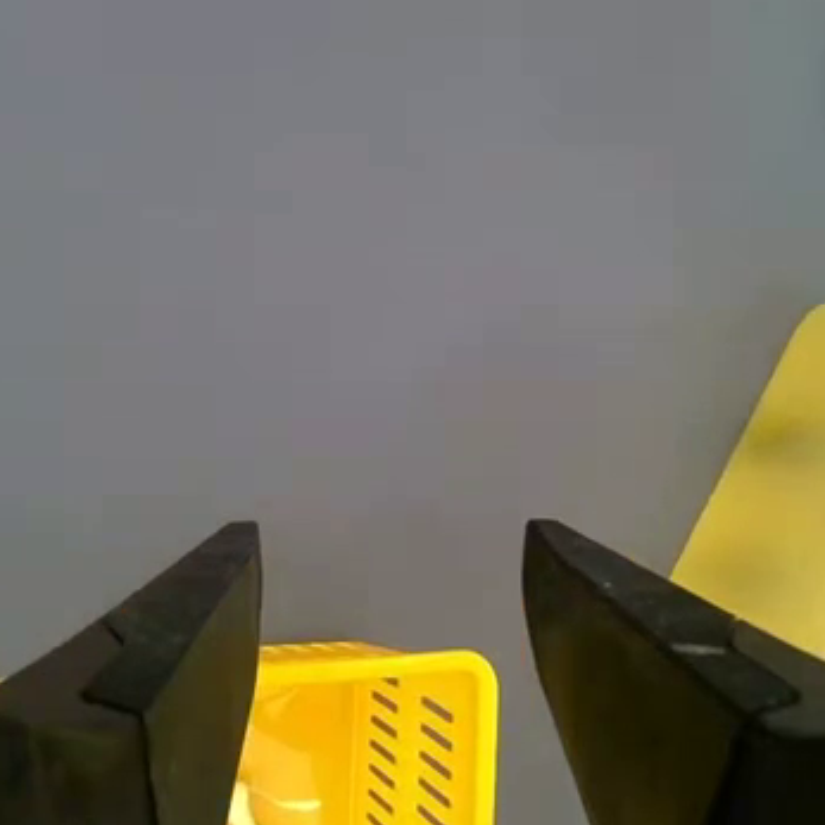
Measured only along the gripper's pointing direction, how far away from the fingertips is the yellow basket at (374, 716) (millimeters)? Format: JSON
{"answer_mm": 78}
